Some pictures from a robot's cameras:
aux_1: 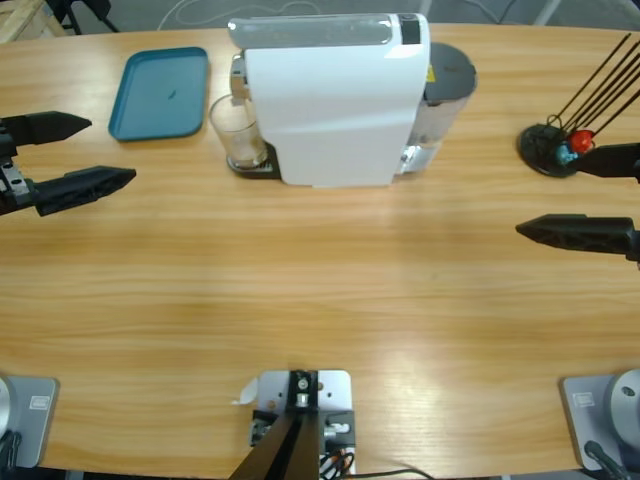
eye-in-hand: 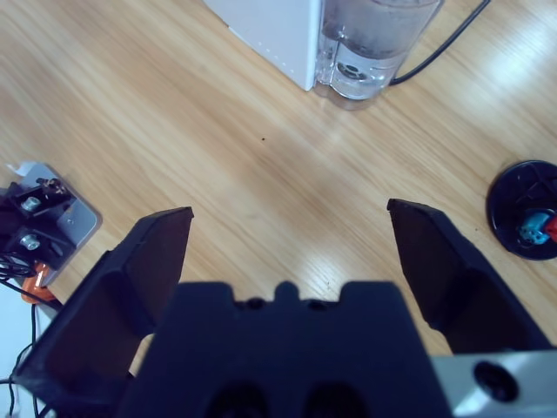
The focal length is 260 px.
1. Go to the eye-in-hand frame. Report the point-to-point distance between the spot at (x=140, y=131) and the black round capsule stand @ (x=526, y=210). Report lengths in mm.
437 millimeters.
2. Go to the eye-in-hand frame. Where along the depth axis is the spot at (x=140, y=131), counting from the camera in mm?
309 millimeters.
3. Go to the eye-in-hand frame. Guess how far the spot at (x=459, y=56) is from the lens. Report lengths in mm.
297 millimeters.
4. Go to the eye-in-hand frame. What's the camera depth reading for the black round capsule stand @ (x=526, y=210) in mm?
263 millimeters.
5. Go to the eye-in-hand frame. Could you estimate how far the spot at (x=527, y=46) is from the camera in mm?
294 millimeters.
